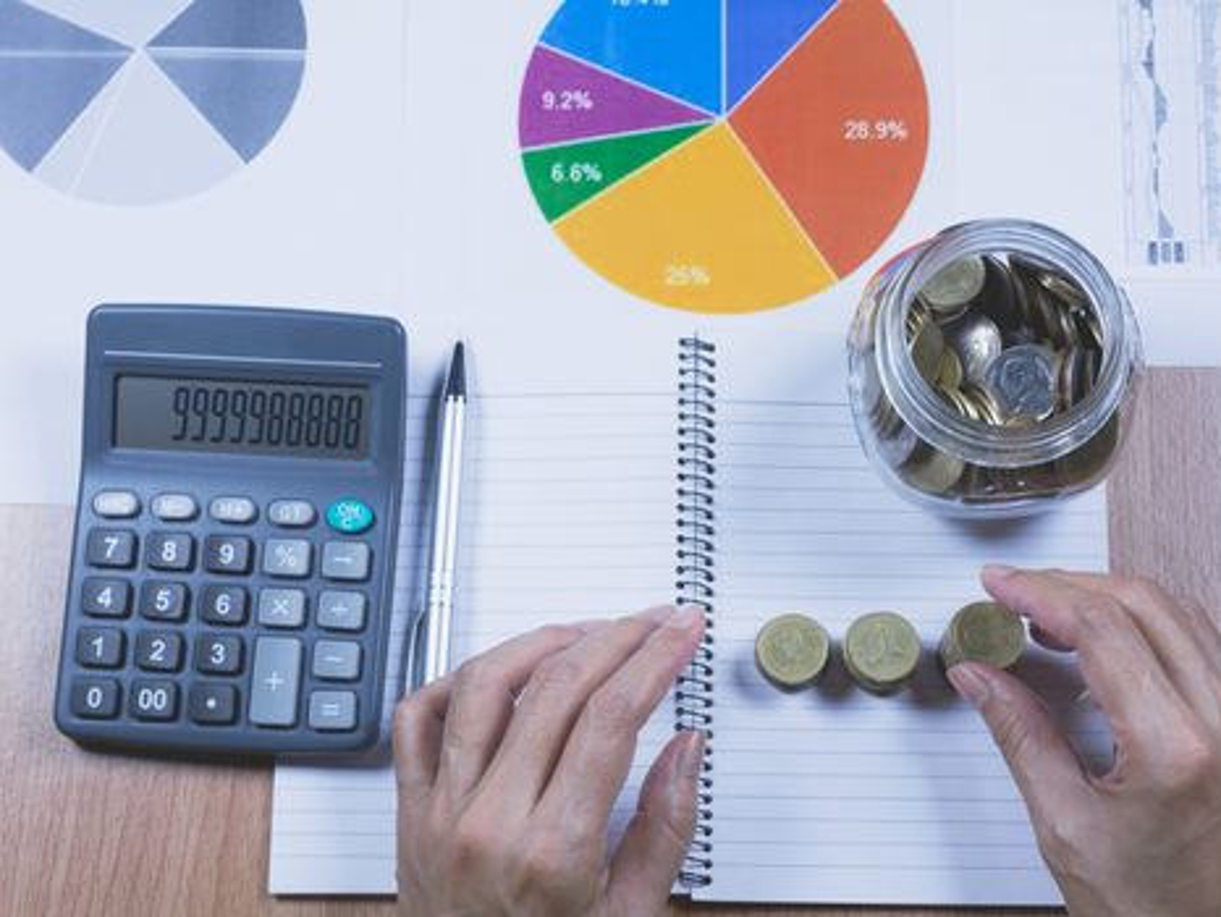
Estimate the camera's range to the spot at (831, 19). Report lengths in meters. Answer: Close to 0.751 meters.
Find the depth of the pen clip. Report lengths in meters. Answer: Looks like 0.710 meters.
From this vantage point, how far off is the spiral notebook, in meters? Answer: It's about 0.718 meters away.
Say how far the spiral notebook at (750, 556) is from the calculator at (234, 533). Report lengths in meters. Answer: I'd say 0.174 meters.
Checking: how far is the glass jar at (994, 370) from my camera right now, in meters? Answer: About 0.671 meters.
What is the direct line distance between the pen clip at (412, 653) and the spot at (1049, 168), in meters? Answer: ~0.279 meters
